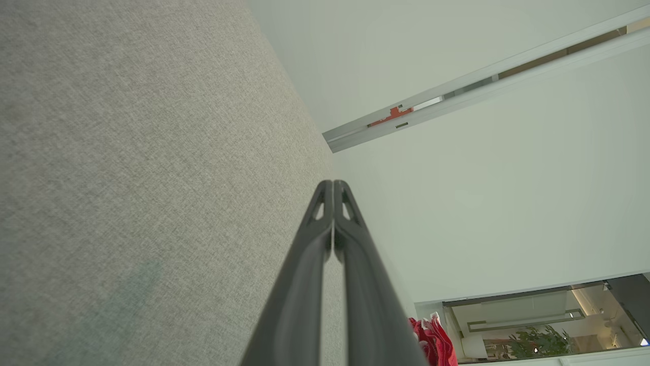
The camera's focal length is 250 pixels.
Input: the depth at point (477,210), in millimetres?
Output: 842 millimetres
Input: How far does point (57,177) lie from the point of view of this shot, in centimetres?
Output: 11 centimetres
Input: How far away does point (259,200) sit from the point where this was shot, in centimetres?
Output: 23 centimetres
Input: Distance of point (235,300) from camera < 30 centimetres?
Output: yes
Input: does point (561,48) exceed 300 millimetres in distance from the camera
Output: yes
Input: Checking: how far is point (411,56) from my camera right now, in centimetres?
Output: 62 centimetres
